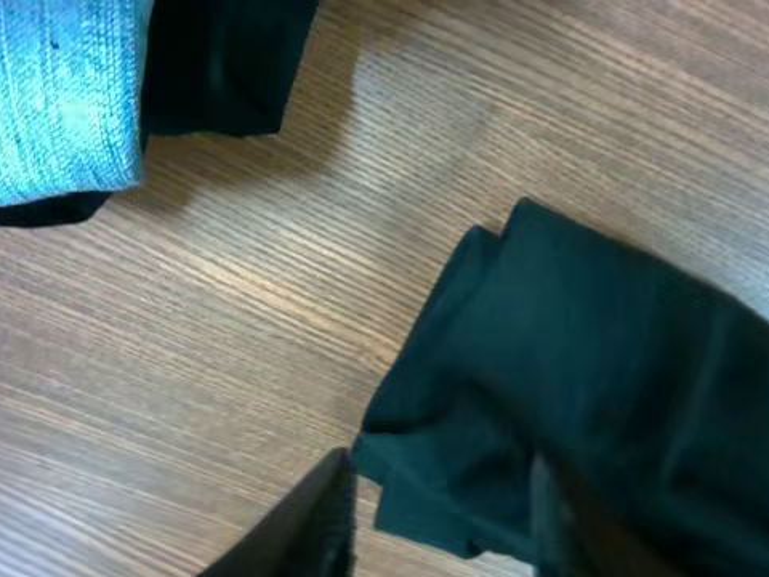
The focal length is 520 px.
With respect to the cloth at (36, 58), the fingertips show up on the right side of the frame.
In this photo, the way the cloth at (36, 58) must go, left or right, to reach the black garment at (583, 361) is right.
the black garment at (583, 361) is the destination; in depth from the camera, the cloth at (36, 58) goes farther
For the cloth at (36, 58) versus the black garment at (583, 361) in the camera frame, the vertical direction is up.
